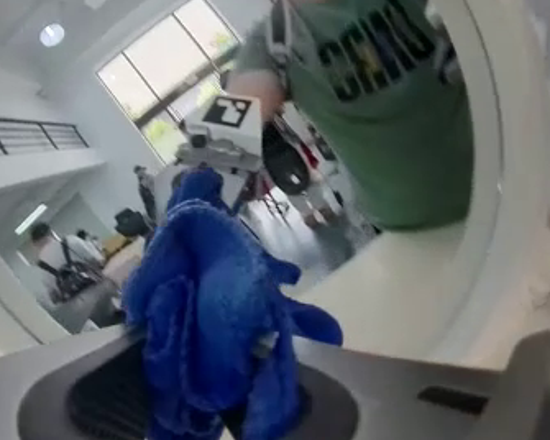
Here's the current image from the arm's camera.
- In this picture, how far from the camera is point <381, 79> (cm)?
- It's 48.0 centimeters away.
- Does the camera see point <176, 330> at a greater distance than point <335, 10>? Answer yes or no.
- no
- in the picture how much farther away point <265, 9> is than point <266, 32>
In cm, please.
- 348.0 centimeters farther.
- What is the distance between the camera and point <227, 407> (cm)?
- About 8.4 centimeters.
